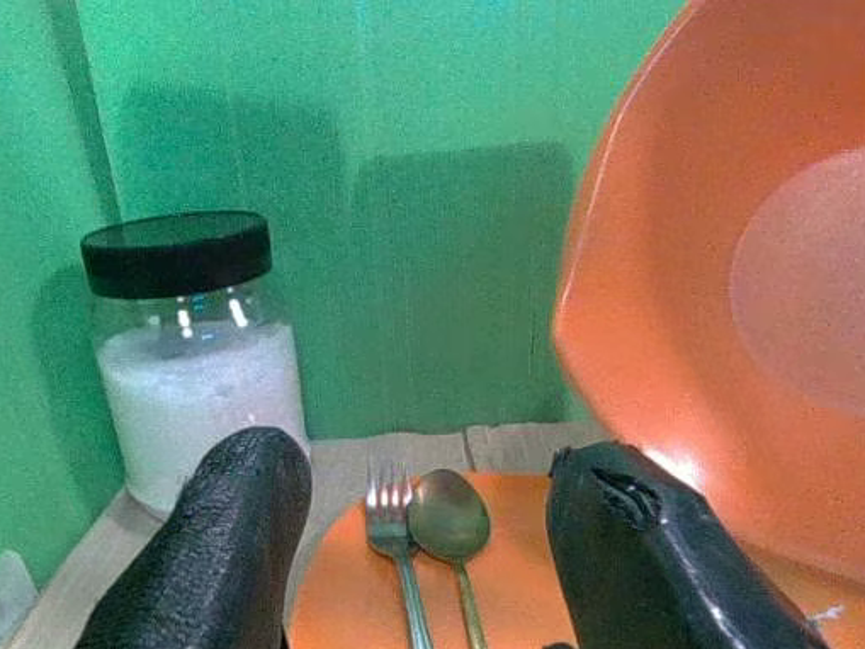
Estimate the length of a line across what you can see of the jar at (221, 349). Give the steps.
Actual size ≈ 10.6 cm
Edges: (100, 378), (292, 333)
Size in pixels = √((292 - 100)² + (378 - 333)²) = 197 px
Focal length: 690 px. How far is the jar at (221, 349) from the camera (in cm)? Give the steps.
Depth = focal length · actual size / size in pixels = 690 · 10.6 / 197 = 37.1 cm
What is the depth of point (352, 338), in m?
0.439
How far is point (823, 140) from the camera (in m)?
0.234
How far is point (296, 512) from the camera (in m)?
0.095
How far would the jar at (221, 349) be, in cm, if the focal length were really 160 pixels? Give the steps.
Depth = focal length · actual size / size in pixels = 160 · 10.6 / 197 = 8.6 cm
